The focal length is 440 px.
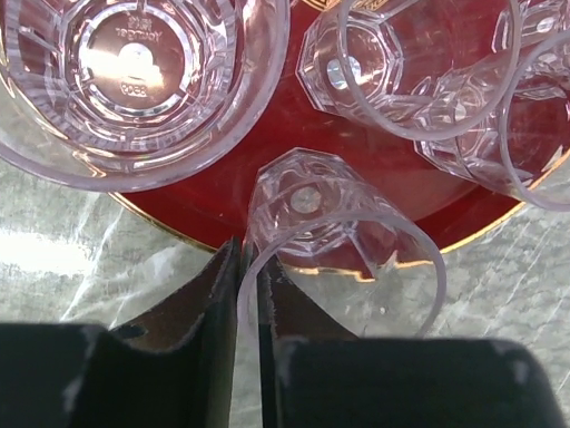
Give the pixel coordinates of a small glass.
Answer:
(330, 215)

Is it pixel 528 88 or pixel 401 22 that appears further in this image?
pixel 528 88

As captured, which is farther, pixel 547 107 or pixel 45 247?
pixel 547 107

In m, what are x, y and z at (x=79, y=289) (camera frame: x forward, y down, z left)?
(0.193, 0.034, 0.093)

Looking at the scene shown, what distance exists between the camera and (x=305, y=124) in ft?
0.67

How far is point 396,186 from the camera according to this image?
0.22 meters

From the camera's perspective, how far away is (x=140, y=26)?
171mm

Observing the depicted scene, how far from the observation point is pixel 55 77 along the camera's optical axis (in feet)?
0.51

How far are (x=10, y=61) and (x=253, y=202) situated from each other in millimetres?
105

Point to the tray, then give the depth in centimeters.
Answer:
(196,204), 19.3 centimeters

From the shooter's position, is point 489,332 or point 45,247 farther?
point 489,332

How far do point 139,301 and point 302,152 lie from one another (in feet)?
0.34

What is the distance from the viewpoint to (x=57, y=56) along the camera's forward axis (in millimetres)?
161

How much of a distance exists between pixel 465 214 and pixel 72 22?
19.7 centimetres

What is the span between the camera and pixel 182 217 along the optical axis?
0.596 ft

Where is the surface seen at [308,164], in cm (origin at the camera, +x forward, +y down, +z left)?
(19.6, -2.2, -1.1)

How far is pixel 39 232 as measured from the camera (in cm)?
18.4

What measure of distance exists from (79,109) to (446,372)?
0.17 m

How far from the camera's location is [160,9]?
0.17m
